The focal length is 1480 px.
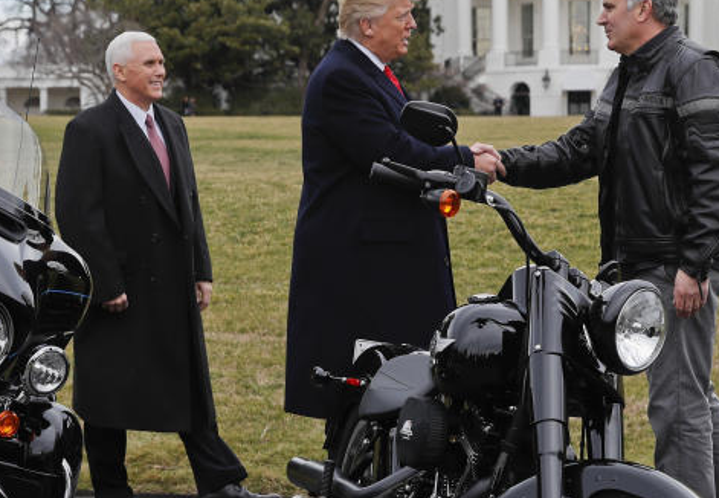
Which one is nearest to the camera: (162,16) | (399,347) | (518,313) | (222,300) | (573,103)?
(518,313)

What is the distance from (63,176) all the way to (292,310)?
1.30 metres

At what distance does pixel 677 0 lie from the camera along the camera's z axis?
5.14 meters

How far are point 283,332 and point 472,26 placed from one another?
65706mm

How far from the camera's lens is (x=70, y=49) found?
171 feet

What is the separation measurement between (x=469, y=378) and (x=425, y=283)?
140cm

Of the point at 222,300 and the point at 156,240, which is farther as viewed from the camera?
the point at 222,300

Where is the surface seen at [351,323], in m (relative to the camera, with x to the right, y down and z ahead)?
(-0.03, 0.27, 5.33)

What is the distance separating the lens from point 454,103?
56.9m

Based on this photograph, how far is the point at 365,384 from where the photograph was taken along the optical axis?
4.63 metres

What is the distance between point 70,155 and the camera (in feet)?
20.4

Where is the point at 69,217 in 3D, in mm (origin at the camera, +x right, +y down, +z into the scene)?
(-1214, -131, 6166)

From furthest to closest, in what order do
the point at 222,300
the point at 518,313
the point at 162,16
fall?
the point at 162,16, the point at 222,300, the point at 518,313

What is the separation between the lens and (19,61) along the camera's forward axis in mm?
54678

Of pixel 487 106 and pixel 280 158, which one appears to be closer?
pixel 280 158

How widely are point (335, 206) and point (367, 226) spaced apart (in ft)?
0.53

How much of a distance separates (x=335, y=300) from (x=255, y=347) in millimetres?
5271

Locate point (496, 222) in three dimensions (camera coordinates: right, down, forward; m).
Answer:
(1.45, -0.28, 15.65)

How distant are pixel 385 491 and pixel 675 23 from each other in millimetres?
2089

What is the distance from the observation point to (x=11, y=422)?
405 centimetres

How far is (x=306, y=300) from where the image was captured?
215 inches

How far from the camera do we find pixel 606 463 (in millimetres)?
3624

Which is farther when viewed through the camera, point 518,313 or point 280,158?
point 280,158
